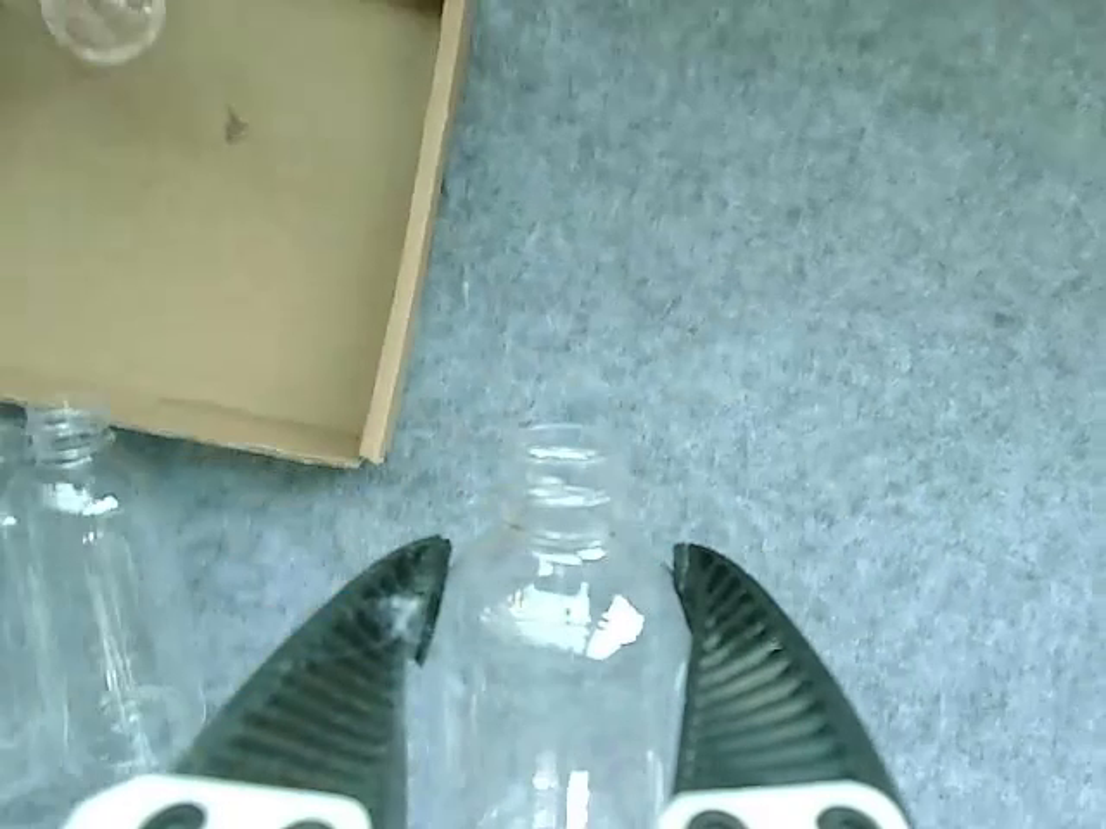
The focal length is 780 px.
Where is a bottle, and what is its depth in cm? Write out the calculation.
Pixel: (121, 655)
Endpoints: (42, 607), (184, 587)
Size in pixels = √((184 - 42)² + (607 - 587)²) = 143 px
Physical size ≈ 4.6 cm
Distance from the camera = focal length × physical size / size in pixels = 780 × 4.6 / 143 = 25.1 cm
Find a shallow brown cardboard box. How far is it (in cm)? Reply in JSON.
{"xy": [216, 199], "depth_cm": 25.2}
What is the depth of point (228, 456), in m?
0.260
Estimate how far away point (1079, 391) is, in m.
0.286
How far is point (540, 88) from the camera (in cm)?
26.1
